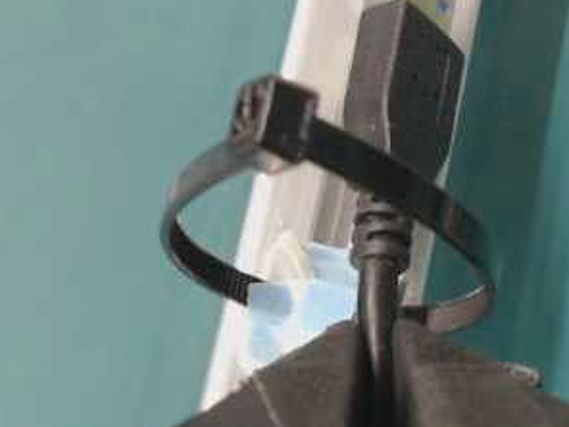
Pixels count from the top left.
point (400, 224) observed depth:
15.8 centimetres.
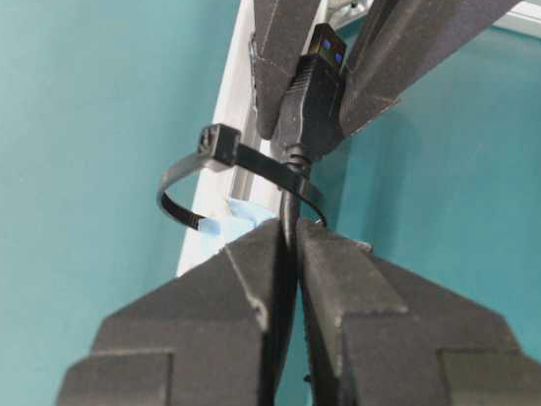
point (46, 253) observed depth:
20.6 centimetres.
